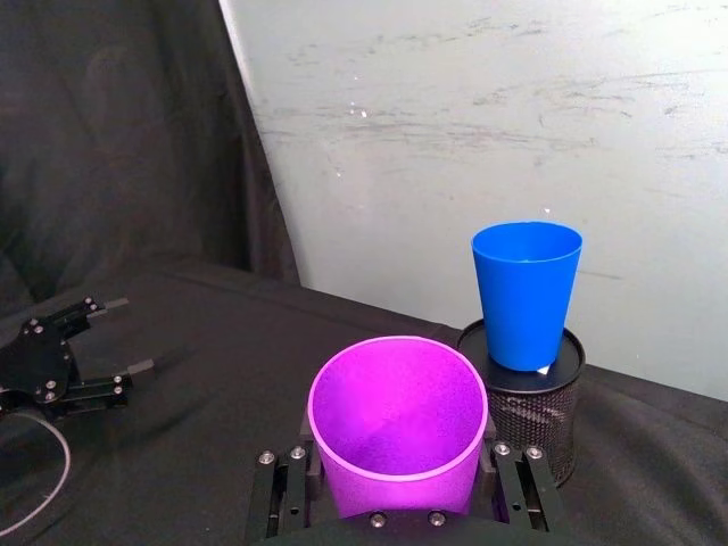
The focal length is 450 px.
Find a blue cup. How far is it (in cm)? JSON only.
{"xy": [512, 290], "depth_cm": 25.1}
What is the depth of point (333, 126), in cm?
82.4
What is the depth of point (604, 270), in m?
0.62
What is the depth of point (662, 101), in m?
0.50
